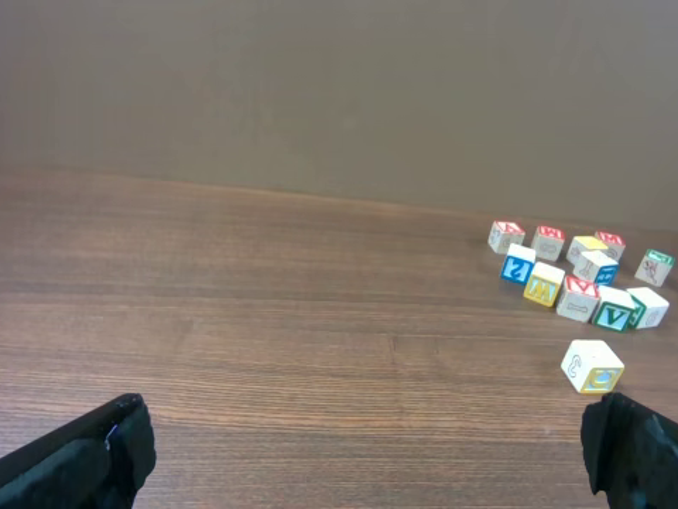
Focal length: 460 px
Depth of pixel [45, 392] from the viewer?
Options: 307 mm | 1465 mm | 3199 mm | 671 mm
307 mm
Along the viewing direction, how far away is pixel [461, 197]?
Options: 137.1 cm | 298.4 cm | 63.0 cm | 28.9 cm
63.0 cm
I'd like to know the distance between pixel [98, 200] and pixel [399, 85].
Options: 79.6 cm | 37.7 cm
37.7 cm
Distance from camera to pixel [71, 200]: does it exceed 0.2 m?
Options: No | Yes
Yes
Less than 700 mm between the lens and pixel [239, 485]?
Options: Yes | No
Yes
